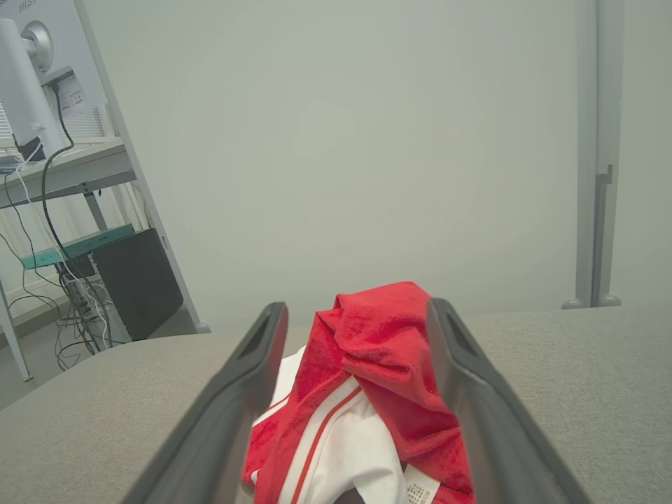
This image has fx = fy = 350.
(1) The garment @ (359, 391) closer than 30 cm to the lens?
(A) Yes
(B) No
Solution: (A)
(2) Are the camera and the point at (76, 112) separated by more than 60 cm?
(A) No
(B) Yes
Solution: (B)
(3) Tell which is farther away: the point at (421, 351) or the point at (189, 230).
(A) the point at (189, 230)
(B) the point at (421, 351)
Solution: (A)
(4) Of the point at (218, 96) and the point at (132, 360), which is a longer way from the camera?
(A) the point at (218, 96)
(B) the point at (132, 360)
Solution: (A)
